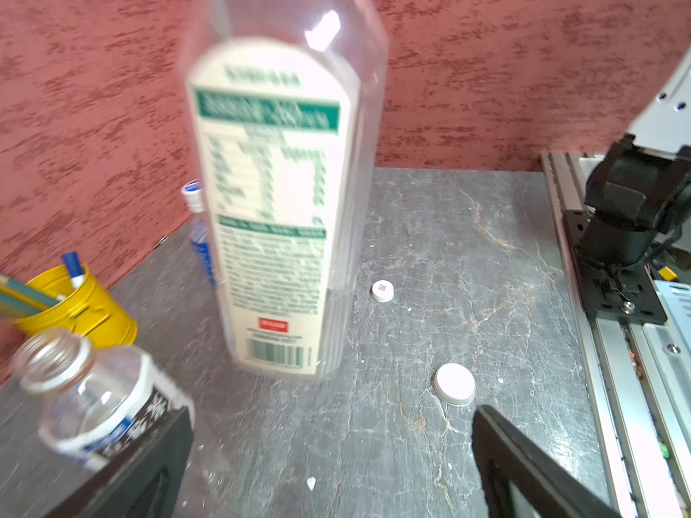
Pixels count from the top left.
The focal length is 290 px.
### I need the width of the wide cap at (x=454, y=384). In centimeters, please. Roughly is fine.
4 cm

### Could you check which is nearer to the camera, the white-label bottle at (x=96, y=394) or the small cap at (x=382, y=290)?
the white-label bottle

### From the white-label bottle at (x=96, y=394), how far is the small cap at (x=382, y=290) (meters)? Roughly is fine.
0.33 m

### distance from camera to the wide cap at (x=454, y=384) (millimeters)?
308 mm

